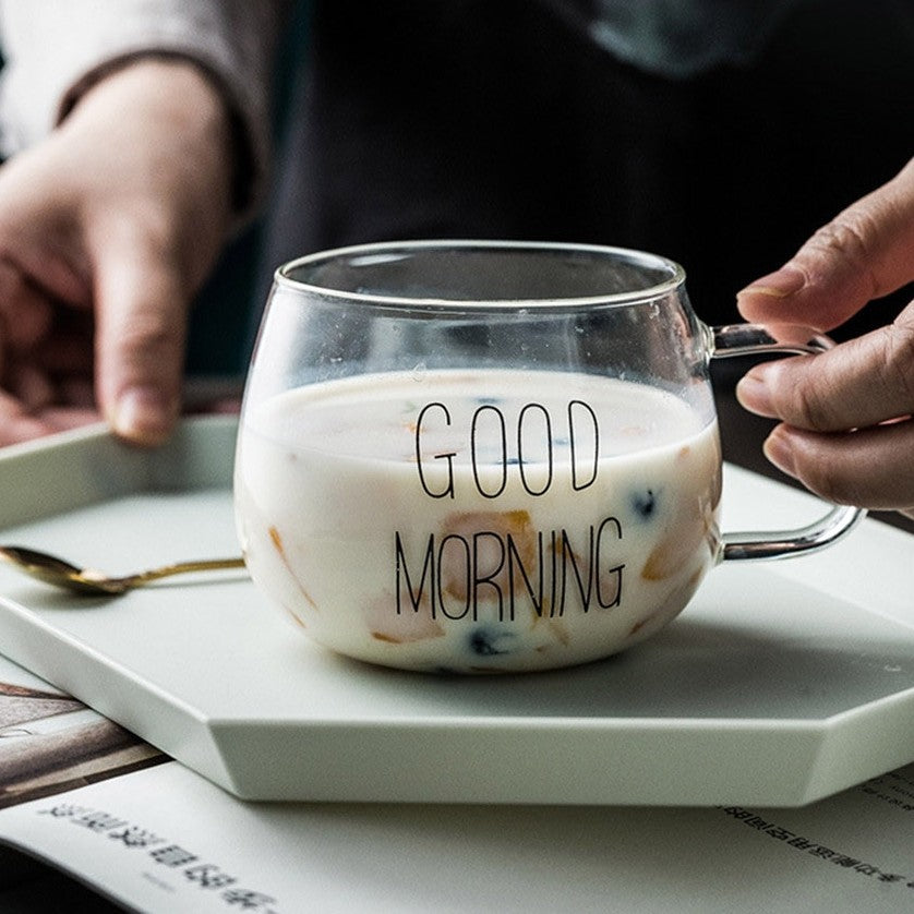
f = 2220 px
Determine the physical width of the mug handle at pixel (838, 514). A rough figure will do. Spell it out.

three centimetres

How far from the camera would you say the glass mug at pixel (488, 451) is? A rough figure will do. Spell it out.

forty-two centimetres

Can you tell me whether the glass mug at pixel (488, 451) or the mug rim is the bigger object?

the glass mug

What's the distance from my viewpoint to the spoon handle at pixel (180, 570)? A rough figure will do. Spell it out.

fifty centimetres

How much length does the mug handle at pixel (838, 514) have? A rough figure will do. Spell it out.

five centimetres

